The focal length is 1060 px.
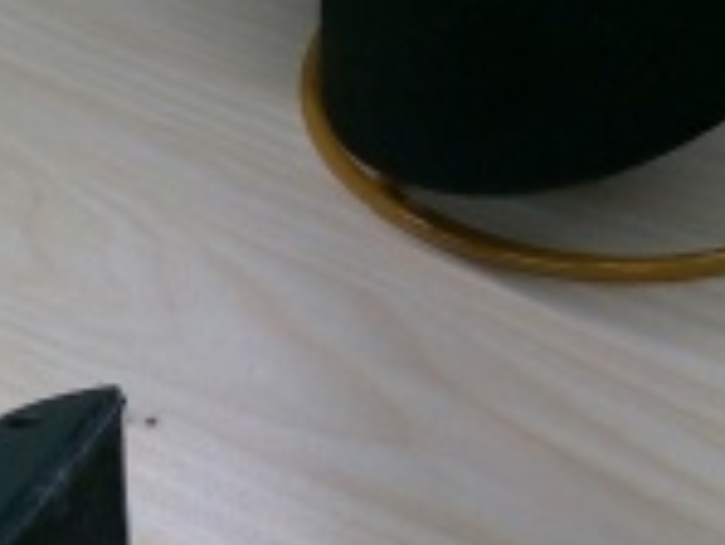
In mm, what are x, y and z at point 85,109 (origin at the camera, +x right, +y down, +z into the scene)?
(-75, -44, 294)

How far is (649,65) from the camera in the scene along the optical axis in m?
0.170

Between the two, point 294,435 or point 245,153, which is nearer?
point 294,435

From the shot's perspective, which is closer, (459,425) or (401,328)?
(459,425)

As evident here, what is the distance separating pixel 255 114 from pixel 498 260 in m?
0.086

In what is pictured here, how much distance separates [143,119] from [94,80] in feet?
0.086

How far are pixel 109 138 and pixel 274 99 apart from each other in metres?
0.045

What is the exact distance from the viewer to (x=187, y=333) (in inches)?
9.04

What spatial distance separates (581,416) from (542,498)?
21 mm

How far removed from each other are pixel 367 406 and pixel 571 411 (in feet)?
0.133

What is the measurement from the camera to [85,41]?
319 mm

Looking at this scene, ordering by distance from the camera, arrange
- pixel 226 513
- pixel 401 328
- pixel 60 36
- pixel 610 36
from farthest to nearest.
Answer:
pixel 60 36, pixel 401 328, pixel 226 513, pixel 610 36

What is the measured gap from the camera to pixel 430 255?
242 millimetres

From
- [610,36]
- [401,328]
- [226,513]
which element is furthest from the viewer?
[401,328]

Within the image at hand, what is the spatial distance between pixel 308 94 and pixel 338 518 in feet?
0.436

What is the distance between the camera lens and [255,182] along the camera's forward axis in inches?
10.45

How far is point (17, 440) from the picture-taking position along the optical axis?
3.27 inches

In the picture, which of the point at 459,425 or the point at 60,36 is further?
the point at 60,36

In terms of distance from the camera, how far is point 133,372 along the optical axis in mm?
223

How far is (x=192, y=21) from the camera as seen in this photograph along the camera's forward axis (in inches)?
12.71

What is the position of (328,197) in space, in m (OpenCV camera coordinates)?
(-0.008, -0.018, 0.259)

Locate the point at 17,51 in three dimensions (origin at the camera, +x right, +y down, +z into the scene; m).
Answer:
(-0.101, -0.064, 0.319)

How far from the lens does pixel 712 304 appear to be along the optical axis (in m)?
0.224
